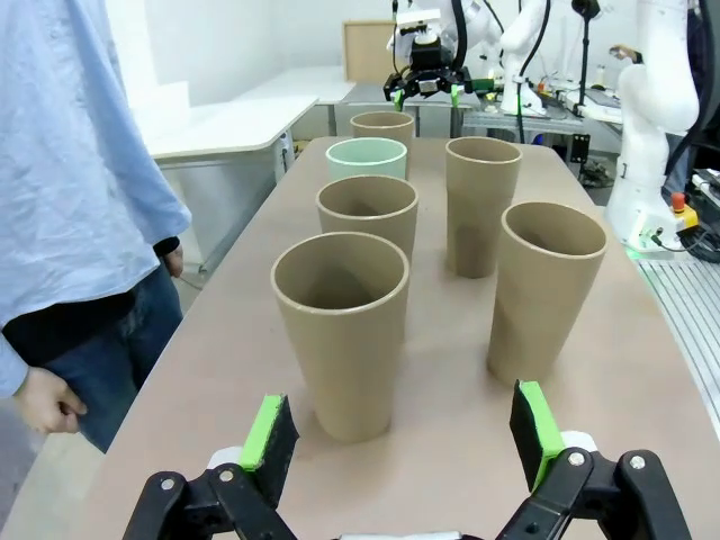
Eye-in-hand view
which is deeper the surface at <528, 216> or the surface at <291, 234>

The surface at <291, 234>

Is it the surface at <596, 404> or the surface at <169, 106> that's farther from the camera?

The surface at <169, 106>

Which one is closer to the lens, the surface at <167, 114> or the surface at <584, 108>, in this image?

The surface at <167, 114>

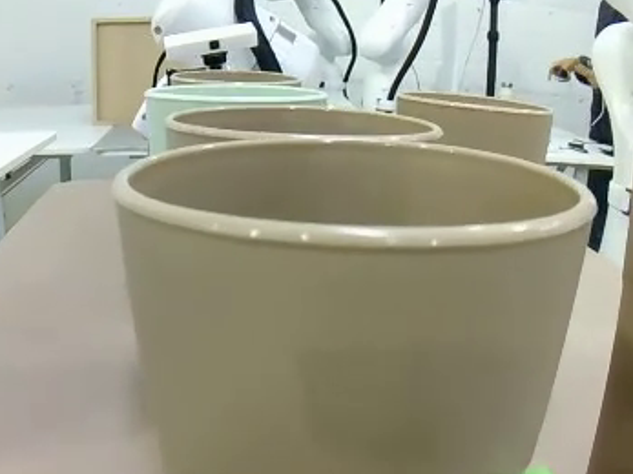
which is deeper the surface at <334, 438> or the surface at <480, 73>

The surface at <480, 73>

Is it the surface at <451, 75> or the surface at <365, 163> that's farther from the camera?

The surface at <451, 75>

Which one is closer to the lens, the surface at <617, 177> or the surface at <422, 115>, in this image?

The surface at <422, 115>

